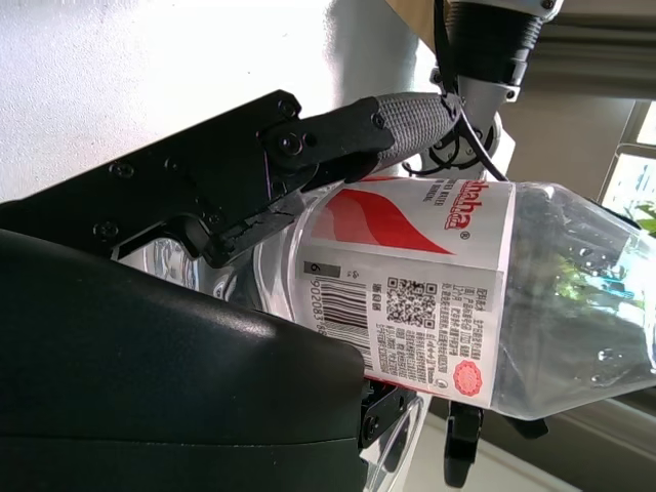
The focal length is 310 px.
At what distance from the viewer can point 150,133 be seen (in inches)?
6.05

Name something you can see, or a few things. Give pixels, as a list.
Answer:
- bottle (431, 309)
